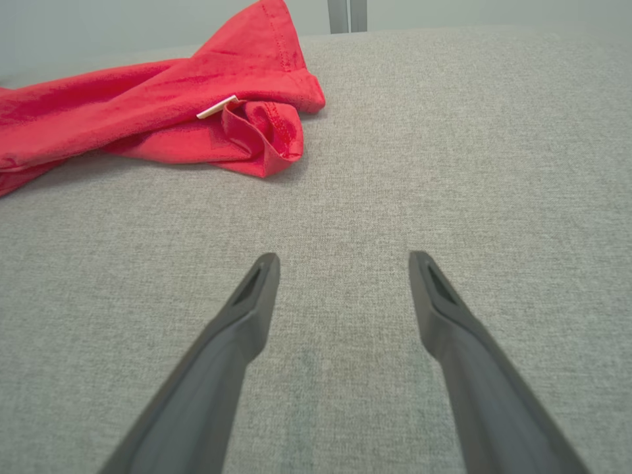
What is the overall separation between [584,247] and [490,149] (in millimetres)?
79

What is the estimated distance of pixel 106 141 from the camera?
21.0cm

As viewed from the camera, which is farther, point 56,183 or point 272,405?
point 56,183

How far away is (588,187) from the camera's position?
17.3 centimetres

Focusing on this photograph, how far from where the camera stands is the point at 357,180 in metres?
0.20

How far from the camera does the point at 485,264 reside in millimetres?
155

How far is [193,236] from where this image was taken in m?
0.19

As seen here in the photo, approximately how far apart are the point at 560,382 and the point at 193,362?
14.0 centimetres

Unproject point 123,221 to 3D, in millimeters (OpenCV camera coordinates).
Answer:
(-117, -9, 201)

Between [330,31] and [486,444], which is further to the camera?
[330,31]

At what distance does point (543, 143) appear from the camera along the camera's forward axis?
197 mm

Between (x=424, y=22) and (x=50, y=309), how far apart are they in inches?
28.70

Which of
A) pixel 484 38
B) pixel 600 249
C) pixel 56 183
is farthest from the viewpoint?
pixel 484 38

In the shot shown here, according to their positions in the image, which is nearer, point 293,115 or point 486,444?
point 486,444

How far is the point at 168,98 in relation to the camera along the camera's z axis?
0.729 feet

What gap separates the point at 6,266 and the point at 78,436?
0.392 ft

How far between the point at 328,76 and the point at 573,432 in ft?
0.94

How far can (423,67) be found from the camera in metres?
0.28

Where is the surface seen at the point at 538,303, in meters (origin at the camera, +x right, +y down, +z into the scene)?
(0.101, 0.030, 0.141)

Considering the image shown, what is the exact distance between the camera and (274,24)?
0.25m

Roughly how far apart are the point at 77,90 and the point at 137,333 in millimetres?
210

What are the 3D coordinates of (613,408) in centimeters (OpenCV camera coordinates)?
(11.7, 6.8, 11.8)

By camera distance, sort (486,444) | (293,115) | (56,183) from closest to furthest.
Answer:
1. (486,444)
2. (293,115)
3. (56,183)
